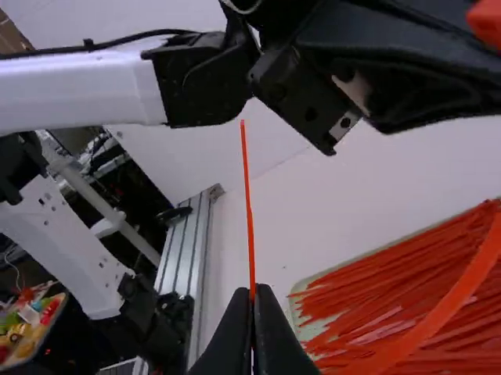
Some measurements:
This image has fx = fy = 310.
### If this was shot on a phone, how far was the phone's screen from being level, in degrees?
63

